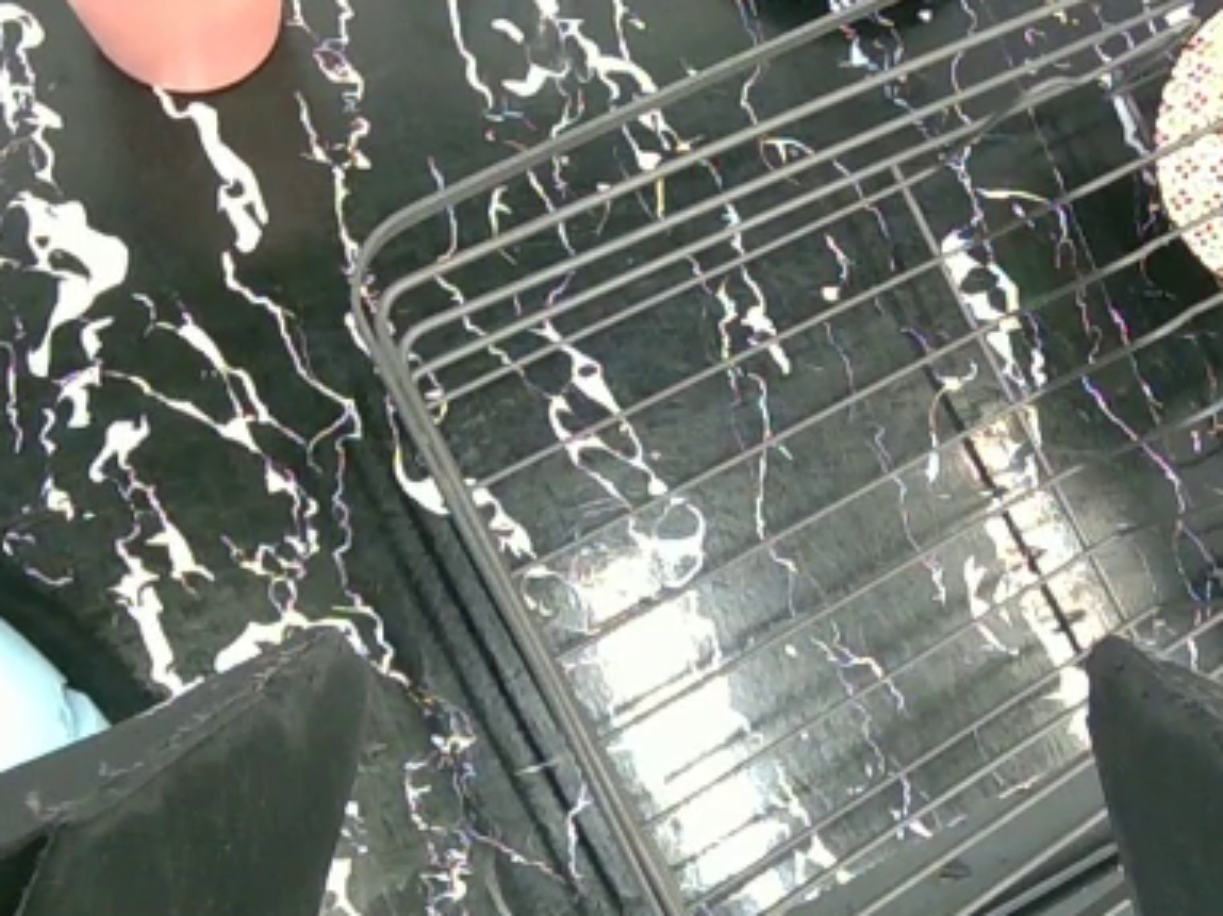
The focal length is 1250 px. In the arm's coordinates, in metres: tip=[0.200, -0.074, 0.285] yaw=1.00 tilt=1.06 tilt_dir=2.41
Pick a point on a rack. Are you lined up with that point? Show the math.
Rack: pixel (828, 397)
Spot straight below the gripper: (501, 684)
Gap right in the picture ≈ 0.115 m
Gap up in the picture ≈ 0.106 m
Picture right, in the arm's axes = (cos(yaw), sin(yaw)) = (cos(1.00), sin(1.00)) = (0.540, 0.841)
Picture up, in the arm's axes = (-sin(yaw), cos(yaw)) = (-0.841, 0.540)
Move = gap right × picture right + gap up × picture up = 0.115 × (0.540, 0.841) + 0.106 × (-0.841, 0.540) = (-0.027, 0.154) m
Target = tip + move = (0.200, -0.074) + (-0.027, 0.154) = (0.173, 0.080) m
Distance to move = √((-0.027)² + 0.154²) = 0.156 m
Lined up (within 0.02 m)? 0.156 ≥ 0.02, so no
